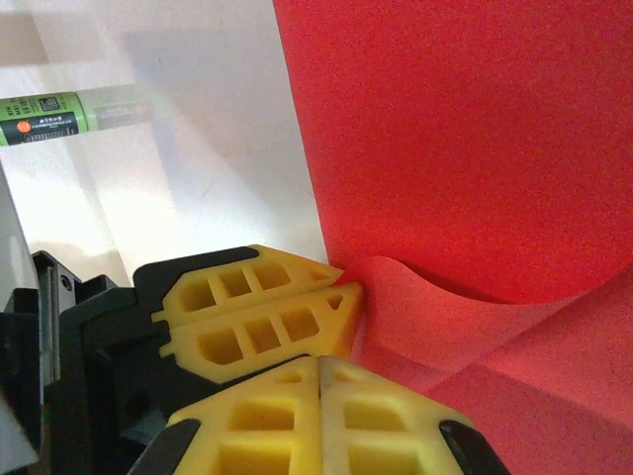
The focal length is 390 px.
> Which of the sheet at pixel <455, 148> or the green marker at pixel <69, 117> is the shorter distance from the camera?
the sheet
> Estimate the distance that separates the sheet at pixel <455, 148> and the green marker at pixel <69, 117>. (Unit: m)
0.499 meters
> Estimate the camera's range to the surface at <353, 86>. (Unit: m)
0.109 meters
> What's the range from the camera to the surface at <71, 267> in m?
0.634 meters
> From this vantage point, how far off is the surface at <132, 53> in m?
0.254 meters
